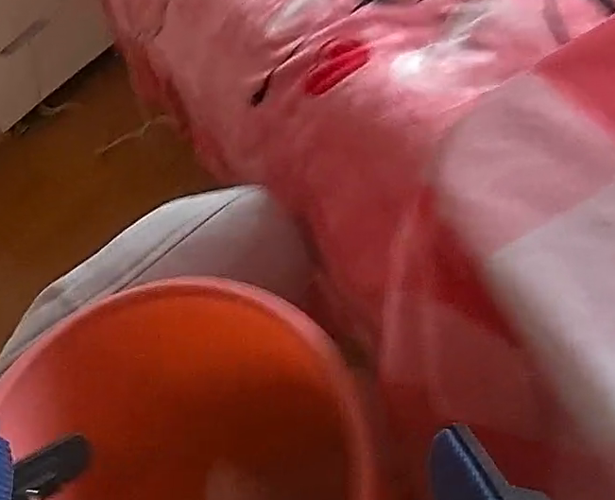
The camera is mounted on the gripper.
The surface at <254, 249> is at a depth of 37.8 cm.
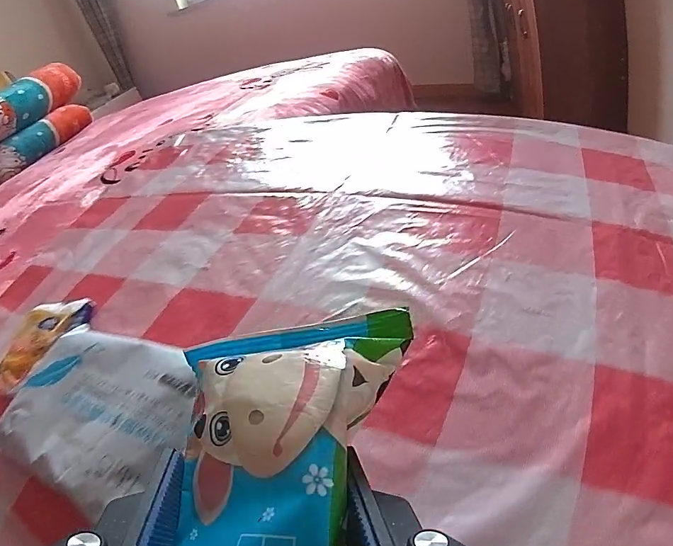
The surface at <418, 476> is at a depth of 13.9 cm.
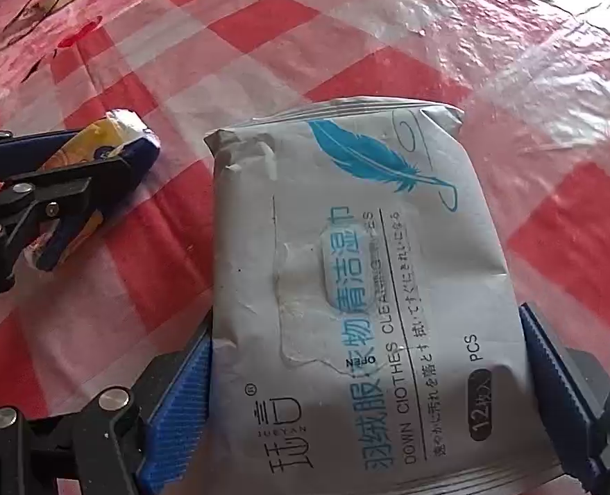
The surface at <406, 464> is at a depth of 8.4 cm.
